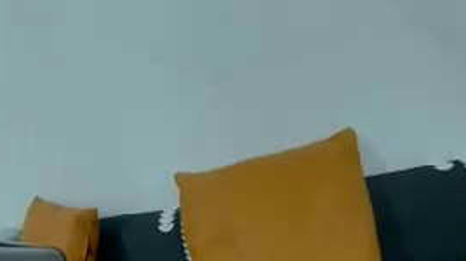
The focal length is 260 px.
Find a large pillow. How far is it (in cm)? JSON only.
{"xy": [286, 227], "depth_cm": 41.7}
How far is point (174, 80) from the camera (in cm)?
54.0
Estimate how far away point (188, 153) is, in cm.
60.5
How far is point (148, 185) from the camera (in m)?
0.664
